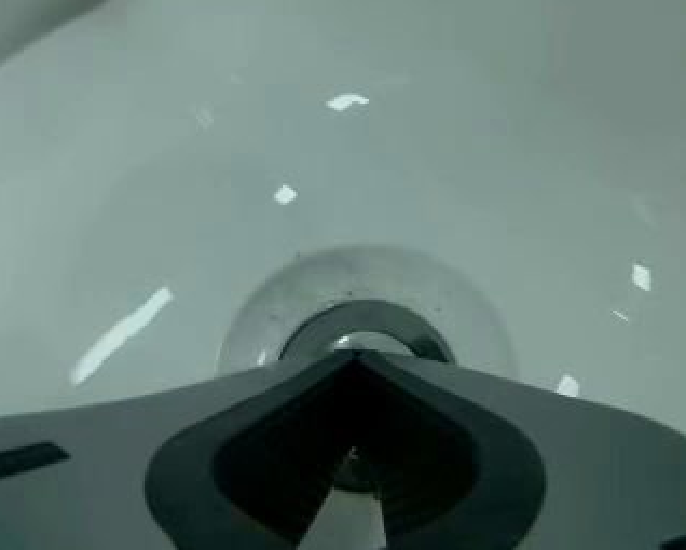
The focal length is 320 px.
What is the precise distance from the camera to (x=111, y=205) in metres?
0.26

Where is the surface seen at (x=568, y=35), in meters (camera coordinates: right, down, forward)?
(0.240, -0.238, 0.232)

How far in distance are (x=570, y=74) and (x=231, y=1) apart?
35.7cm

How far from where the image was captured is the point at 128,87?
0.24 meters

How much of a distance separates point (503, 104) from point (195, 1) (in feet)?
1.07

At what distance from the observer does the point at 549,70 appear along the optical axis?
0.804ft

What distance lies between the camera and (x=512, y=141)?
27.1 cm

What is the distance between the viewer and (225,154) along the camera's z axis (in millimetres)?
261

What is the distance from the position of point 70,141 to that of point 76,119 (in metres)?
0.02

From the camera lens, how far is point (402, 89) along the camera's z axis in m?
0.26

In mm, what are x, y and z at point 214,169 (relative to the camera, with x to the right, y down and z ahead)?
(-114, -88, 264)

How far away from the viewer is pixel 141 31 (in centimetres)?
23.6

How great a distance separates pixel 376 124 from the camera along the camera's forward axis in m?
0.27

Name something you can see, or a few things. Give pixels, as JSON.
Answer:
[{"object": "drain stopper", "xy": [363, 339]}]

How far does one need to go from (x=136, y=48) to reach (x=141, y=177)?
13.3 cm
